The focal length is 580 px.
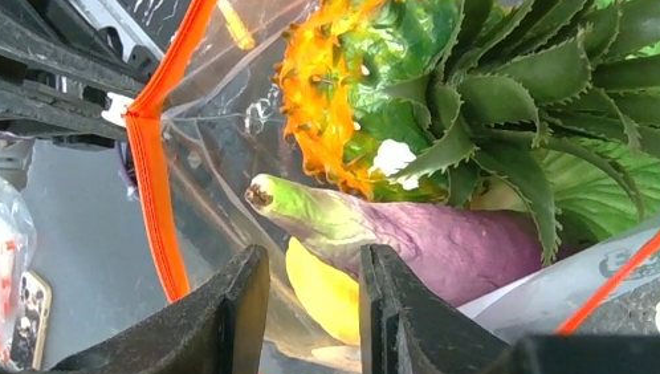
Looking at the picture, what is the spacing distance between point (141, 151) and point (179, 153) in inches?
0.59

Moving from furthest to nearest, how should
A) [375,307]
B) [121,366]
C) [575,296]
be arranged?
1. [575,296]
2. [375,307]
3. [121,366]

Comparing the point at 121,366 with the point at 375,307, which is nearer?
the point at 121,366

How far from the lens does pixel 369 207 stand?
0.590 ft

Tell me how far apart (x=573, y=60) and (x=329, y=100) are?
0.081 metres

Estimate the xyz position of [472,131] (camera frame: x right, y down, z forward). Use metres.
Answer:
(0.048, -0.018, 0.191)

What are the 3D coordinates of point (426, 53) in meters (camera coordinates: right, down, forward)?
(0.031, -0.043, 0.187)

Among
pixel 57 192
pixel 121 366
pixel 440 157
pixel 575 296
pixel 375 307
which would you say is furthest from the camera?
pixel 57 192

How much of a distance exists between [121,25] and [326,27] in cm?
55.5

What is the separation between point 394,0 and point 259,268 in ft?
0.343

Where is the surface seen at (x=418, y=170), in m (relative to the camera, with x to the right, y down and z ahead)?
(0.029, -0.005, 0.186)

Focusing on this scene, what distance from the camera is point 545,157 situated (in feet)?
0.612

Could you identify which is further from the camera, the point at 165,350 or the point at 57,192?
the point at 57,192

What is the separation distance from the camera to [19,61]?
0.195m

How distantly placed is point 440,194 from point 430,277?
3.4 cm

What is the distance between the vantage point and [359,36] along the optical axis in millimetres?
193

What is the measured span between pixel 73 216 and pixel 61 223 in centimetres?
3.4

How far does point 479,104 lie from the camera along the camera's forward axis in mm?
182

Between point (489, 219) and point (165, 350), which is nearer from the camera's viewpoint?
point (165, 350)

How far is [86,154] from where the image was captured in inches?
28.46

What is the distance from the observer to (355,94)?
195 millimetres

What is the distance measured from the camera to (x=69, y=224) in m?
0.745

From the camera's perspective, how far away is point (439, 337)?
0.083m
